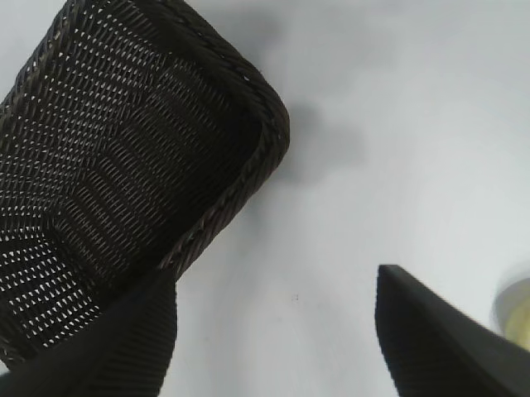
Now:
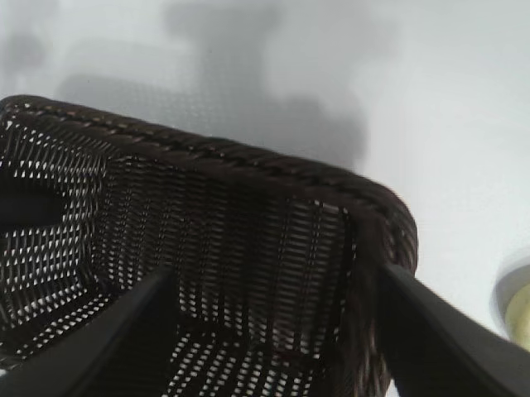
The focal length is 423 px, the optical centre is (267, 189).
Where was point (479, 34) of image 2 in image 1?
[478, 50]
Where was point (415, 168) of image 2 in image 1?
[416, 181]
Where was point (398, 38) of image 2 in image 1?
[399, 54]
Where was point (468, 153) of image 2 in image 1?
[468, 167]
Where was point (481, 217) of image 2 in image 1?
[482, 231]
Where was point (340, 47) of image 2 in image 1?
[342, 63]
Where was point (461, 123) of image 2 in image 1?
[461, 138]
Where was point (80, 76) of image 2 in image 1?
hidden
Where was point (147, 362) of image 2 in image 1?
on the gripper
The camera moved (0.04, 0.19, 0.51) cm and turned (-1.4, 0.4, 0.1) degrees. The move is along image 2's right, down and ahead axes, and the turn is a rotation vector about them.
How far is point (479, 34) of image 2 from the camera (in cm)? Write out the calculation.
Match in image 1: (478, 50)
Lens distortion: small
With the camera's turn undone = (478, 50) rotated by (1.4, -0.4, -0.1) degrees = (476, 39)
Parallax in y = 39 − 34 = 5 px, too small to triangulate
Depth by eye ≈ 30.3 cm
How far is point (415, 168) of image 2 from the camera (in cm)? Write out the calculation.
Match in image 1: (416, 181)
Lens distortion: small
With the camera's turn undone = (416, 181) rotated by (1.4, -0.4, -0.1) degrees = (413, 170)
Parallax in x = 413 − 415 = -2 px, too small to triangulate
Depth by eye ≈ 31.2 cm
